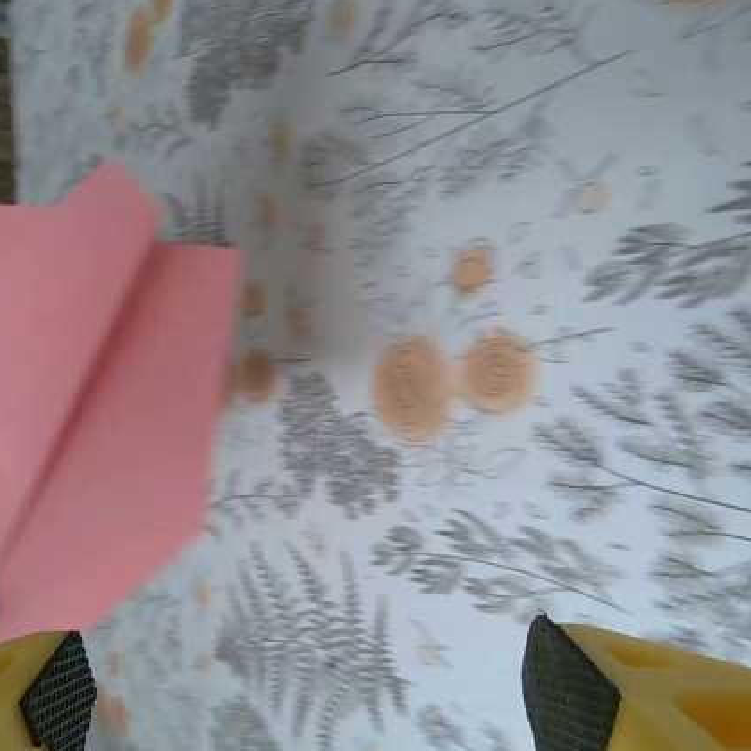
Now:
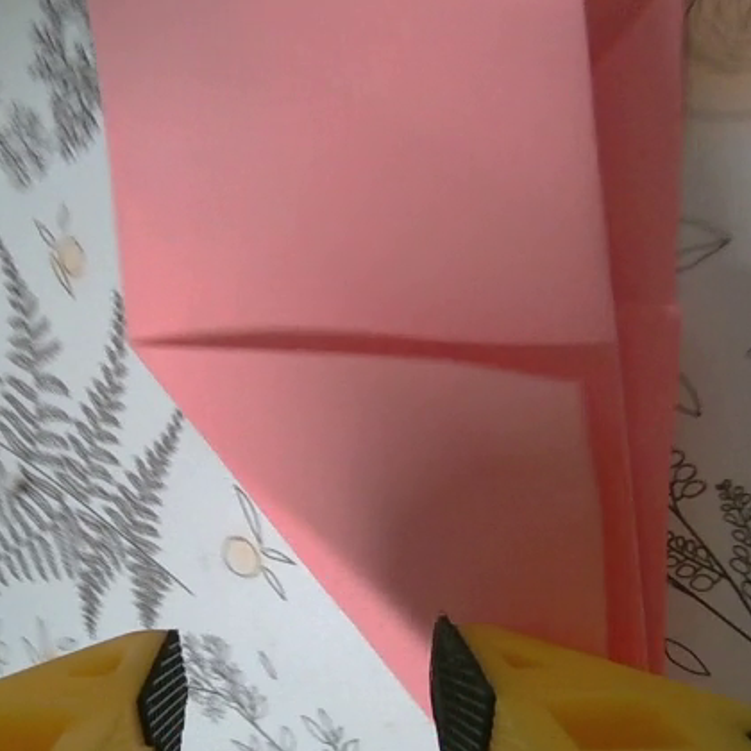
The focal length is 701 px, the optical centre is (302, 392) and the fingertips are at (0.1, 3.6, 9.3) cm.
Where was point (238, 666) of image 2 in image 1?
[445, 715]
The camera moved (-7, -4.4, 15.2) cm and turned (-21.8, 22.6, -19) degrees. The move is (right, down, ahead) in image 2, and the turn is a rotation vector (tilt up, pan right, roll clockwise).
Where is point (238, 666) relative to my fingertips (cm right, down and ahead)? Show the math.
Match in image 1: (445, 715)
Lens distortion: small
Without the rotation = (445, 715) rotated by (21.8, -22.6, 19) degrees = (103, 414)
Shift in y = 414 - 666 = -252 px
Pixels from centre = 414 - 392 = 22 px
Depth = (focal length × move down - pixels from centre × move ahead) / shift = (701 × (-4.4) - 22 × 15.2) / (-252) = (-3084.4 - 334.4) / (-252) = -3418.8 / (-252) = 13.6 cm
Right of the camera = (x - centre x) × depth / focal length = (238 - 302) × 13.6 / 701 = -1.2 cm
Down from the camera = (y - centre y) × depth / focal length = (666 - 392) × 13.6 / 701 = 5.3 cm
Offset = (right, down, depth) - fingertips = (-1.2, 5.3, 13.6) - (0.1, 3.6, 9.3) = (-1.3, 1.7, 4.3) cm
Between the fingers? no
